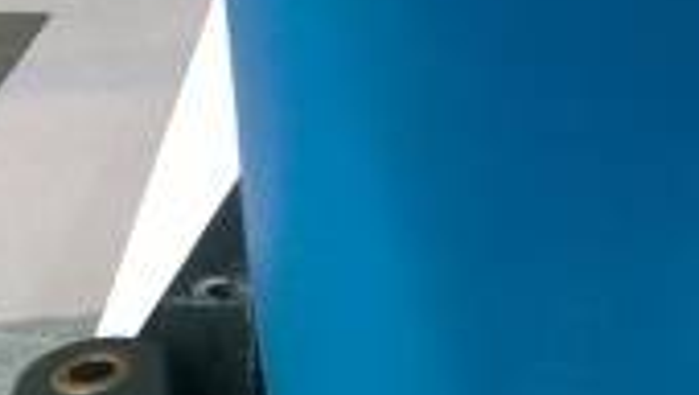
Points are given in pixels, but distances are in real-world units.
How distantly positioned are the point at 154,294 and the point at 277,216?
0.216 m

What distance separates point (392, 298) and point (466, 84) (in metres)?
0.016

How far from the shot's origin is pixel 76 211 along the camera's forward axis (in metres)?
1.293

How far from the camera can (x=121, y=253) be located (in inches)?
48.29

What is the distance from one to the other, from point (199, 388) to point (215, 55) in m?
0.290

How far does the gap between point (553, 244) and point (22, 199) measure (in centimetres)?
135.5

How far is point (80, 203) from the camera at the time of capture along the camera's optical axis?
4.286ft

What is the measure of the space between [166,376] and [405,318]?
0.028m

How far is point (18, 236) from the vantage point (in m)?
1.265

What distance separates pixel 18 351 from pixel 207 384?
322 mm

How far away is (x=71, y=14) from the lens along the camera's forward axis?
1.692 m

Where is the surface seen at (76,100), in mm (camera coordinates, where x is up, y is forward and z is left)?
(157, 1492, 435)

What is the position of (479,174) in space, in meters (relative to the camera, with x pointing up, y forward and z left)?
(0.001, 0.048, -0.007)

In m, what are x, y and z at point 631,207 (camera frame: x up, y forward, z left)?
(-0.001, 0.047, -0.015)

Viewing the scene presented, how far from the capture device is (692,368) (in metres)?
0.052

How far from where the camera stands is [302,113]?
5.3 centimetres

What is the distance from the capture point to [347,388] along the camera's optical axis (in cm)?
6.3

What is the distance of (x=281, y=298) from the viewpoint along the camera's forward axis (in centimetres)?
6.5
